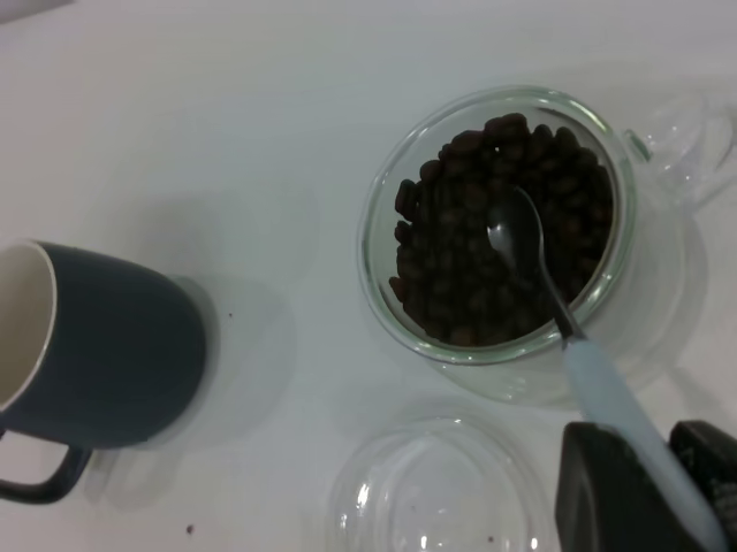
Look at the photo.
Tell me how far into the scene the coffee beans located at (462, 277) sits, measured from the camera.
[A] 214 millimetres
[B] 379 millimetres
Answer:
[A]
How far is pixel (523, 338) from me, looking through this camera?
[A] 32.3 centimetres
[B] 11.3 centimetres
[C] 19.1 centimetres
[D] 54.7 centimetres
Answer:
[C]
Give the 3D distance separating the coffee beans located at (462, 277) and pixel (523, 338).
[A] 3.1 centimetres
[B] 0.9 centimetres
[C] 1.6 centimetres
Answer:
[A]
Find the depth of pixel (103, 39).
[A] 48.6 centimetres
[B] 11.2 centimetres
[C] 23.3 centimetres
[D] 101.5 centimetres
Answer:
[A]
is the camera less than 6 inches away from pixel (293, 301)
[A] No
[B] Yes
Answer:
[A]
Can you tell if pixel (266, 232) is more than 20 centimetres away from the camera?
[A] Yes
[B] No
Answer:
[A]
